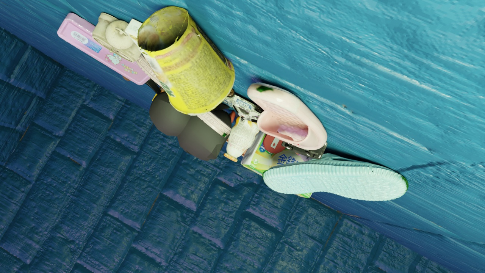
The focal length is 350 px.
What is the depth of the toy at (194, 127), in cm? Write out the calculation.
Endpoints: (149, 108), (230, 127)
True span ≈ 18.8 cm
Span in pixels = √((230 − 149)² + (127 − 108)²) = 83 px
Distance from the camera = focal length × true span ÷ span in pixels = 350 × 18.8 ÷ 83 = 79.3 cm
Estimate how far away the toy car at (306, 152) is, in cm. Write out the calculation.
Endpoints: (281, 144), (327, 145)
True span ≈ 8.8 cm
Span in pixels = √((327 − 281)² + (145 − 144)²) = 46 px
Distance from the camera = focal length × true span ÷ span in pixels = 350 × 8.8 ÷ 46 = 67.0 cm
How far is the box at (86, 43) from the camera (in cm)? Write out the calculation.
Endpoints: (60, 24), (149, 78)
True span ≈ 24.1 cm
Span in pixels = √((149 − 60)² + (78 − 24)²) = 104 px
Distance from the camera = focal length × true span ÷ span in pixels = 350 × 24.1 ÷ 104 = 81.1 cm
